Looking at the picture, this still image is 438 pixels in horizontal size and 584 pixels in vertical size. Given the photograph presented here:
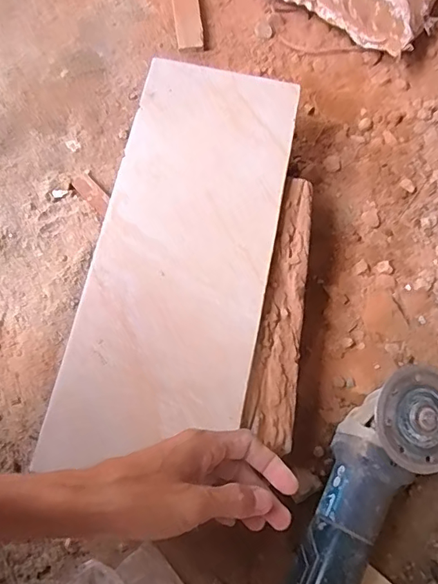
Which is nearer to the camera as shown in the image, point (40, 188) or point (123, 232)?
point (123, 232)

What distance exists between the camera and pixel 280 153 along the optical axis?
0.563 m

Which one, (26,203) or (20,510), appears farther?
(26,203)

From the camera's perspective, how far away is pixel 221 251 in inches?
20.23

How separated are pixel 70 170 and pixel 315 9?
42.9 centimetres

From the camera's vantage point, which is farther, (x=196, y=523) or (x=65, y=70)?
(x=65, y=70)

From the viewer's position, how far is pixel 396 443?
1.457 feet

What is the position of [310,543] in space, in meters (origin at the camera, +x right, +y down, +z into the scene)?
(0.091, 0.251, 0.463)

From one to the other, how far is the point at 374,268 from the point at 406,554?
33.0 centimetres

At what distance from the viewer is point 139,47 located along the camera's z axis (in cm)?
74.5

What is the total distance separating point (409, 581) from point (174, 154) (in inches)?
21.00

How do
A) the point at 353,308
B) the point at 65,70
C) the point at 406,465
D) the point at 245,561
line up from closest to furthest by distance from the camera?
the point at 406,465 < the point at 245,561 < the point at 353,308 < the point at 65,70

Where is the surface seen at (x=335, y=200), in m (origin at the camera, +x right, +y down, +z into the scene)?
(0.156, -0.122, 0.653)

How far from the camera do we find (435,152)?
670mm

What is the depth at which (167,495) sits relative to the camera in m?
0.312

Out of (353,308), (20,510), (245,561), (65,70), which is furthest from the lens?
(65,70)

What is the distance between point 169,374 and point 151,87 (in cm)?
35.5

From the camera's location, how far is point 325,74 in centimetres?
74.1

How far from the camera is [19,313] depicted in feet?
1.882

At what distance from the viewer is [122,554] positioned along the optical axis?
0.492m

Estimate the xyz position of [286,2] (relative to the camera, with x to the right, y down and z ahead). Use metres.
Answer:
(0.103, -0.449, 0.771)

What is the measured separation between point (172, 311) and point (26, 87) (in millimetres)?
453

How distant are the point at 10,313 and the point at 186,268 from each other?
9.35 inches
